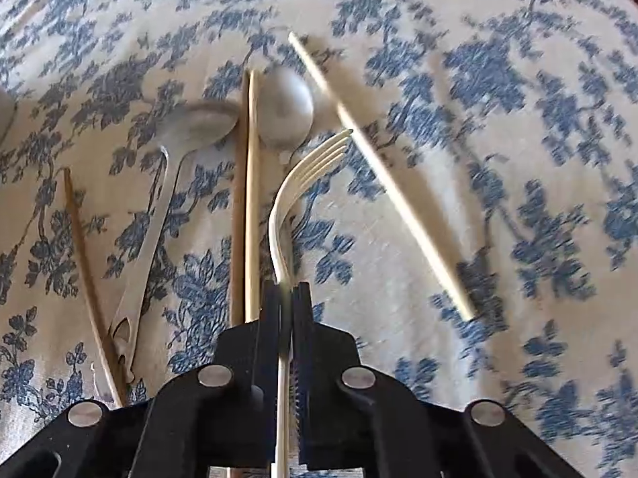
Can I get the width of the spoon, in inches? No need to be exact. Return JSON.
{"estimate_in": 1}
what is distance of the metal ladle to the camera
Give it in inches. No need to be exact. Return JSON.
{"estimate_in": 8}
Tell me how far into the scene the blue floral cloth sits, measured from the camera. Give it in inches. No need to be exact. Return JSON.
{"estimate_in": 8}
